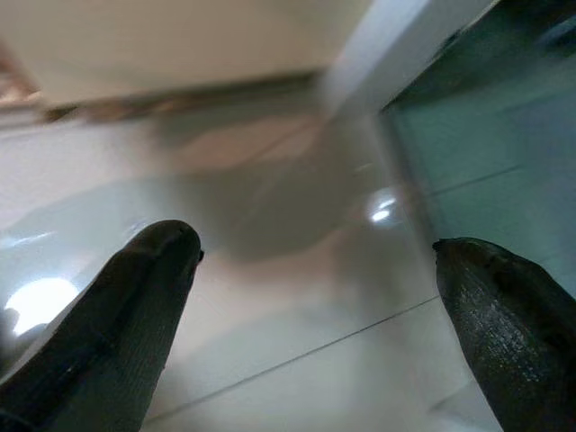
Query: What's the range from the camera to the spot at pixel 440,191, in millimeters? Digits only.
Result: 892
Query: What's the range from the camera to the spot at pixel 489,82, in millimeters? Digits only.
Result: 1030
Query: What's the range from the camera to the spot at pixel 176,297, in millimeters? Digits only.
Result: 85
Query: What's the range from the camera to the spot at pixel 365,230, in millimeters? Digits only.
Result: 843
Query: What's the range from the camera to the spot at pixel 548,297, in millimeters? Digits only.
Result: 67
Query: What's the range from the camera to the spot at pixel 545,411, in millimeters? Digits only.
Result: 64
